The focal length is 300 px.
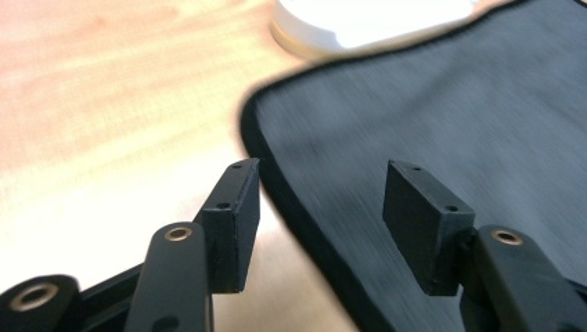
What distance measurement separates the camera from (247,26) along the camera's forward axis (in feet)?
0.64

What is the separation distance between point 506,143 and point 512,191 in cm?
3.5

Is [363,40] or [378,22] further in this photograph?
[378,22]

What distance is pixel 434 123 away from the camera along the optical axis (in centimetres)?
17.4

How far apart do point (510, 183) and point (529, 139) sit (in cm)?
4.4

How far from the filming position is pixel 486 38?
0.24 m

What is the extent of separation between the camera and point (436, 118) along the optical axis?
0.580ft

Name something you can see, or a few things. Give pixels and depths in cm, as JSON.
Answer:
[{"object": "white rack", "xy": [367, 21], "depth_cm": 20.2}, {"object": "cloth", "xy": [449, 116], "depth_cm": 18.0}]

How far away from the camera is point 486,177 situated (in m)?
0.16

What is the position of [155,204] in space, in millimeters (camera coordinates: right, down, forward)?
(-56, 15, 122)

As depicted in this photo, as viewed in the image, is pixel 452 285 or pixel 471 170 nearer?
pixel 452 285

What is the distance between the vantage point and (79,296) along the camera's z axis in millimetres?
55

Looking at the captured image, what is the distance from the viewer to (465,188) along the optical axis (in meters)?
0.15

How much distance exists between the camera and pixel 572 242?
14.3 centimetres

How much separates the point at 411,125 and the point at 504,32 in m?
0.16

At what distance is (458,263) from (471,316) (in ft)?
0.04

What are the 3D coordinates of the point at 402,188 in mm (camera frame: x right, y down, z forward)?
(32, 7, 89)

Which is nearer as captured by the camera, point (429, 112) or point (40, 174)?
point (40, 174)
